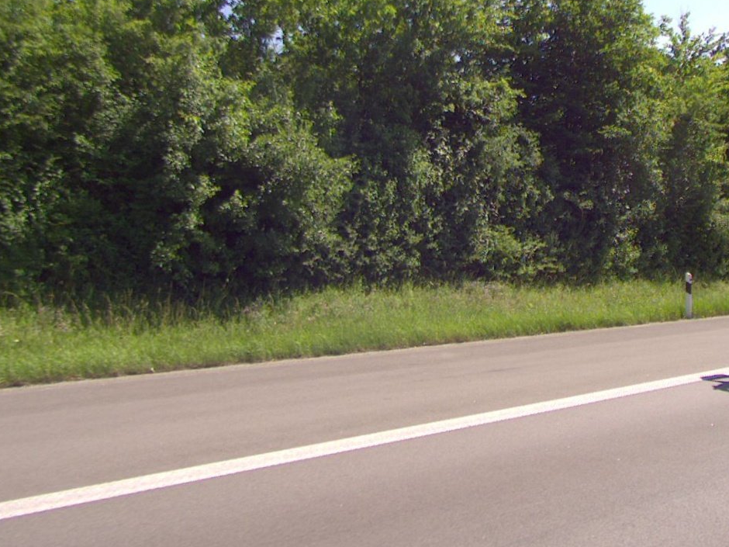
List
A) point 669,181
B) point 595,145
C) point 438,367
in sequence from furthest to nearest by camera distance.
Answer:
point 595,145, point 669,181, point 438,367

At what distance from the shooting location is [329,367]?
1009 centimetres

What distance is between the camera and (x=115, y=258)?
44.8 feet

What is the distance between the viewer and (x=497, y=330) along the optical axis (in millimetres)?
13624

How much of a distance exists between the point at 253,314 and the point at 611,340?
611 cm

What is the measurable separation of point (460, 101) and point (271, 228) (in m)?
7.20

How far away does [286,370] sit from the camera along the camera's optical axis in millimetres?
9874

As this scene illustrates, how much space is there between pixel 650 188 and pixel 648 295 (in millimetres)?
7103

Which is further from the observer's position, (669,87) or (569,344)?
(669,87)

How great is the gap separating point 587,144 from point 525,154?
2517mm

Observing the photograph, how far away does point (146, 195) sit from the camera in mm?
13736

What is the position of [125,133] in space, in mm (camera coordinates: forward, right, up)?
(13919, -4192, 2396)

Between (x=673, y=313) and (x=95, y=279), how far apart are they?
12075 millimetres

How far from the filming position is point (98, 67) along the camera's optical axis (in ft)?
42.9

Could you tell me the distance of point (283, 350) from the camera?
36.7 ft

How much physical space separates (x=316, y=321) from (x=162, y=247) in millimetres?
2922

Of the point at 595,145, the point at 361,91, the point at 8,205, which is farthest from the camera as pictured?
the point at 595,145

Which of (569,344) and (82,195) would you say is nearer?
(569,344)

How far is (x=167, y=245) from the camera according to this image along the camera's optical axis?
1308cm

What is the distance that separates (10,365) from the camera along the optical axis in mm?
9265

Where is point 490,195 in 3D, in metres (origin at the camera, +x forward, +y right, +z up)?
(19.38, 3.23, 1.91)

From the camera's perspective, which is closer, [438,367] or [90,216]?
[438,367]

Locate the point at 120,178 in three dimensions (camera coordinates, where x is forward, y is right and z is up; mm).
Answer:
(13678, -4185, 1587)
